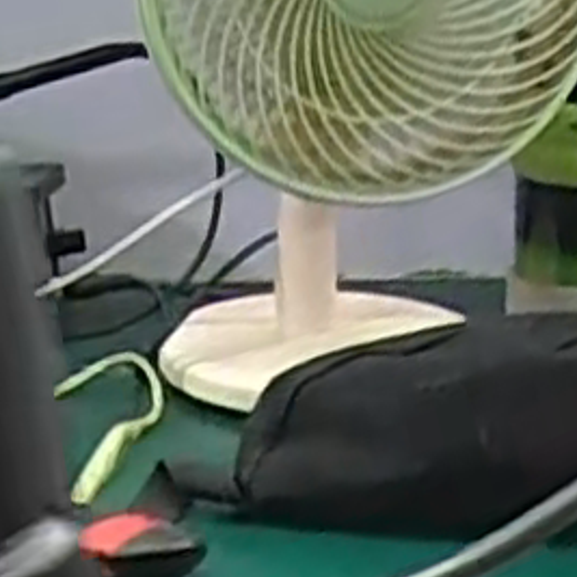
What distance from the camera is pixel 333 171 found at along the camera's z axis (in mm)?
779

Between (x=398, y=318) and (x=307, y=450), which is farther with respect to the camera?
(x=398, y=318)

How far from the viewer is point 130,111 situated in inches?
36.01

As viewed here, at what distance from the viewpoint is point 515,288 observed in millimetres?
894

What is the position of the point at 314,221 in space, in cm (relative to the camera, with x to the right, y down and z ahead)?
(1.4, -3.7, 78.6)

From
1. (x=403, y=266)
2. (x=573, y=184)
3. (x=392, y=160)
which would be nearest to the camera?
(x=392, y=160)

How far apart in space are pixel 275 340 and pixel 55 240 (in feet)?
0.58

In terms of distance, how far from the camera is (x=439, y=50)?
71.3 cm

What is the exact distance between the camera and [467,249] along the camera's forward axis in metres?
1.04

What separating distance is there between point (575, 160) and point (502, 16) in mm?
148

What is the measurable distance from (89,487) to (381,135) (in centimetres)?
22.6

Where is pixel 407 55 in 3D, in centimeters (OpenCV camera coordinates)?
(5.9, -11.5, 70.9)

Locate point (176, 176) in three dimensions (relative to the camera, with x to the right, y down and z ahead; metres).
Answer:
(-0.078, -0.078, 1.000)

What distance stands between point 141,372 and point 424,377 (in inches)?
8.26

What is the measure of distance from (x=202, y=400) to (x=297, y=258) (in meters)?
0.10

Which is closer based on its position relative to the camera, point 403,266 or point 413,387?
point 413,387

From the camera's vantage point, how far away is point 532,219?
880mm

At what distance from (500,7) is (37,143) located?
1.081 ft

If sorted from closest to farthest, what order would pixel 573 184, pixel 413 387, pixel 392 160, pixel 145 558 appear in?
pixel 145 558
pixel 413 387
pixel 392 160
pixel 573 184

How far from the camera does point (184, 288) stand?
0.91 meters

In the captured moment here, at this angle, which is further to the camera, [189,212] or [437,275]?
[437,275]

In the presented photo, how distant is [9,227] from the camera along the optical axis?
86.9 centimetres

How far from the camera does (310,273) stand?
31.91 inches
